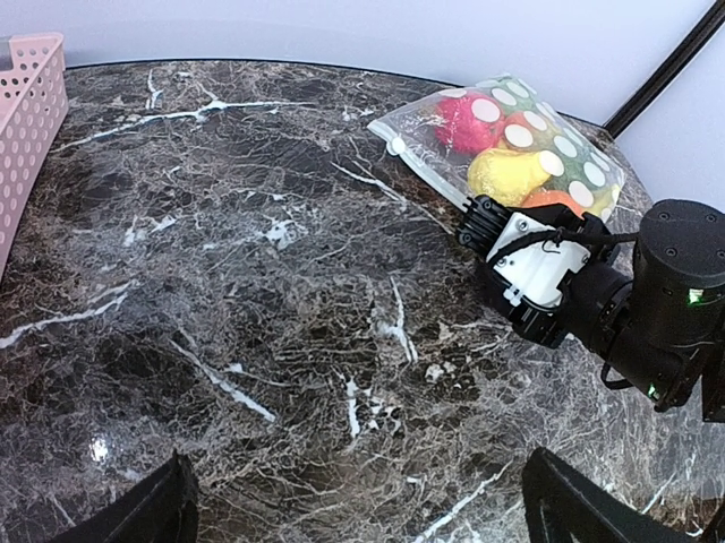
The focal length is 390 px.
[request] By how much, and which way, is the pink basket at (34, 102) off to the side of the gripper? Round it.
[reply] Roughly 25 centimeters left for the pink basket.
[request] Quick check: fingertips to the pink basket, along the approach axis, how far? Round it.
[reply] Still 19 centimeters.
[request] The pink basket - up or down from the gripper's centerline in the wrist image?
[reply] The answer is up.
